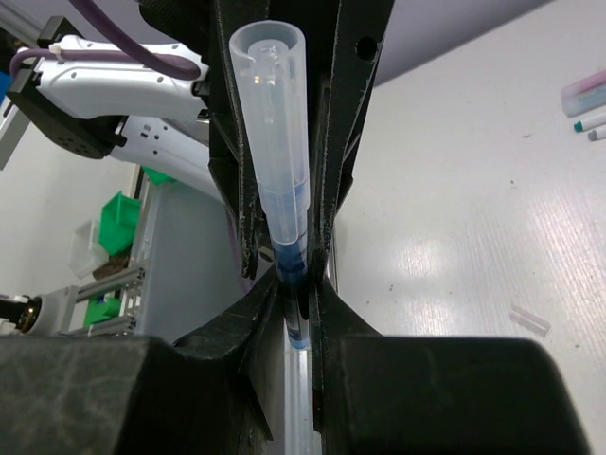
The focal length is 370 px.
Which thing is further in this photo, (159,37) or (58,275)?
(58,275)

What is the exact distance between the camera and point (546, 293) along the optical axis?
0.426 metres

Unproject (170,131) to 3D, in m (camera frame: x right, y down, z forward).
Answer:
(-0.169, -0.115, 0.451)

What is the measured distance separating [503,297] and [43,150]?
2423mm

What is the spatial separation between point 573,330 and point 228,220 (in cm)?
59.6

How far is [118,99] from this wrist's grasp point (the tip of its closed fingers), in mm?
276

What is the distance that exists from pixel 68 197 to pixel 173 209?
4.308 ft

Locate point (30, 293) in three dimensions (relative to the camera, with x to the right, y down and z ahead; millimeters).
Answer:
(-1278, 310, 1682)

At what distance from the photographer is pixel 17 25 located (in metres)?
0.598

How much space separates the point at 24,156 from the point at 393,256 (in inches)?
88.99

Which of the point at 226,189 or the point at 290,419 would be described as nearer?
the point at 226,189

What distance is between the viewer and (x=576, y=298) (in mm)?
409

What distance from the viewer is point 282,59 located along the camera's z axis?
0.072 m

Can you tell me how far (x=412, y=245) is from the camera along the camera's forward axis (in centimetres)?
54.1

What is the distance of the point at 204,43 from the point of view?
235mm

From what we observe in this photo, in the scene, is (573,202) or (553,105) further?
(553,105)

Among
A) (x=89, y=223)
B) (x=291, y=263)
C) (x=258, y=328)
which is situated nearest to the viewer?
(x=258, y=328)

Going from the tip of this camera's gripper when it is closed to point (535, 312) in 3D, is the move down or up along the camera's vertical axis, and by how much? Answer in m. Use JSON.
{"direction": "down", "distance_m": 0.081}

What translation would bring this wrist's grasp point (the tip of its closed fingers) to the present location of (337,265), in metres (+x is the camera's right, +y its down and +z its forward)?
(0.050, 0.047, 0.452)

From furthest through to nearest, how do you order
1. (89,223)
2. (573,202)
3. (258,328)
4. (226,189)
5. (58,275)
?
(58,275) → (89,223) → (573,202) → (226,189) → (258,328)

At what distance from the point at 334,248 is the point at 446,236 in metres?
0.180

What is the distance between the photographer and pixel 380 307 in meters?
0.533

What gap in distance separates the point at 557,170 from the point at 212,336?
1.724 feet

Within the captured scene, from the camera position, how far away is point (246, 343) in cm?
7.3

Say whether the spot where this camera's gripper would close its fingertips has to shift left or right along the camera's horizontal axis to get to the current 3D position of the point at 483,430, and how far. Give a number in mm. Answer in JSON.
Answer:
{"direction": "right", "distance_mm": 19}

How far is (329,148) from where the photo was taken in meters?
0.126

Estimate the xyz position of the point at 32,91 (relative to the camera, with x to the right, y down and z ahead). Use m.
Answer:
(-0.256, -0.124, 0.339)
